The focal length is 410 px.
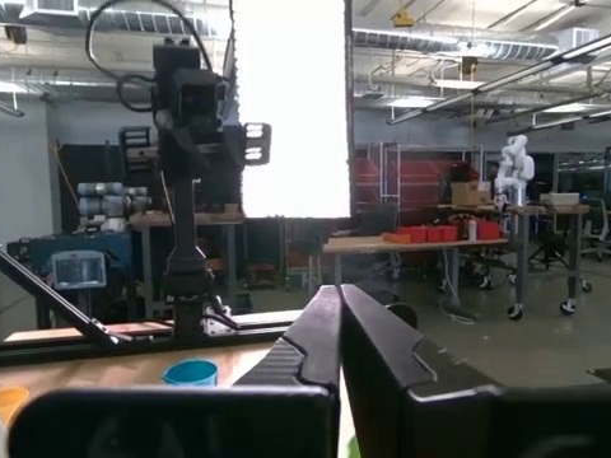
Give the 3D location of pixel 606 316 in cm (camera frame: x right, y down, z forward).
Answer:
(248.2, 72.0, 342.4)

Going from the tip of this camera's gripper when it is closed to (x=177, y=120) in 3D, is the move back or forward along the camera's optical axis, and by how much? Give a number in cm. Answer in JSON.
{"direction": "forward", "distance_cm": 37.9}

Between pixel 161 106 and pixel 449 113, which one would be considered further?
pixel 449 113

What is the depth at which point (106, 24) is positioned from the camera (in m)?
2.794

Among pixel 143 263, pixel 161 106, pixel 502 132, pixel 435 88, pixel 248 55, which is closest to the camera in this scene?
pixel 161 106

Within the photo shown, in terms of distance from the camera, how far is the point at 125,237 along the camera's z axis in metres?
2.200

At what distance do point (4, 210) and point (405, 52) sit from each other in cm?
366.6

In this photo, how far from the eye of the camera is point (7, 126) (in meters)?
3.593

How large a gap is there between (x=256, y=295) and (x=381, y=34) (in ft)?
6.684

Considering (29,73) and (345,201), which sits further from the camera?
(29,73)

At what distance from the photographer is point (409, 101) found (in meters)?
3.444

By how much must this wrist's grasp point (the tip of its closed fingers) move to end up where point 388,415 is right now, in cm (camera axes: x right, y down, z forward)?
(0.5, 1.1, -4.3)

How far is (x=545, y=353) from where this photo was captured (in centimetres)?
273.7

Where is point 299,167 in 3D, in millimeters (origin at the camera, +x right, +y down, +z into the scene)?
(-26, -262, 1757)

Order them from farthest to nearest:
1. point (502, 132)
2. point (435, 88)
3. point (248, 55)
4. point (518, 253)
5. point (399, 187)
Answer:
point (502, 132) > point (435, 88) > point (399, 187) > point (518, 253) > point (248, 55)

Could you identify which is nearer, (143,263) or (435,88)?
(143,263)

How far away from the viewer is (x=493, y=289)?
422.0cm

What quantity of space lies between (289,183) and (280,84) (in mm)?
414

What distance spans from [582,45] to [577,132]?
1354mm

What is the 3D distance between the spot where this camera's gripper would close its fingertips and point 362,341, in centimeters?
2.9

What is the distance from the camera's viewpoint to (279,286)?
3.293 meters

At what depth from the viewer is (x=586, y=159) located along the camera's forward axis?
3.742m

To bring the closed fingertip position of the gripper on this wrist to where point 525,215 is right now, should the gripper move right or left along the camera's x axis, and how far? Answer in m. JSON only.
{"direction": "right", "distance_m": 1.246}

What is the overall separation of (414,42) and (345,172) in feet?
5.424

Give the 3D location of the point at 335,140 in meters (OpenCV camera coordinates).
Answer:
(0.123, -0.368, 1.720)

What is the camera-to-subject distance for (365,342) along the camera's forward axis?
0.077 m

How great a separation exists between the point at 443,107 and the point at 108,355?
3.418 metres
